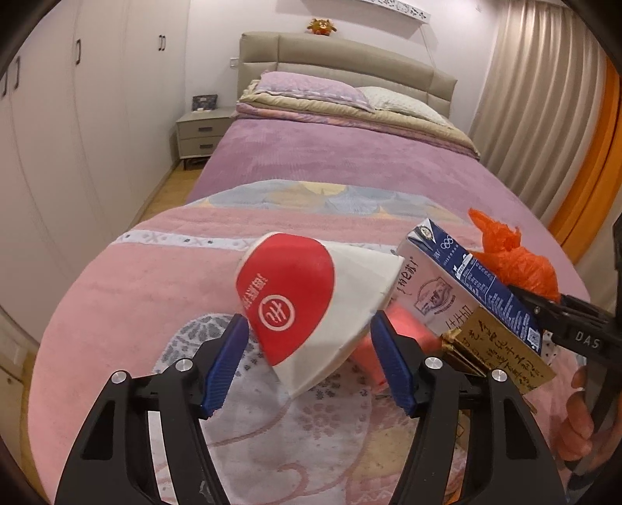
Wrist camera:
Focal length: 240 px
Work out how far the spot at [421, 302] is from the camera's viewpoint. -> 15.0 centimetres
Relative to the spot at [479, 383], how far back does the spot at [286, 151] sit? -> 75.9 centimetres
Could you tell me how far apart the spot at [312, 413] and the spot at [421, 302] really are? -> 10.1 centimetres
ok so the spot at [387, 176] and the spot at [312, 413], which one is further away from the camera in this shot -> the spot at [387, 176]
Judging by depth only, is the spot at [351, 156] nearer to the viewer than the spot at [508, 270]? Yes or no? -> no
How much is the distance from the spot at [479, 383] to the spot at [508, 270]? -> 13.0 centimetres
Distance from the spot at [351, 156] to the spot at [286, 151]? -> 24.9 centimetres
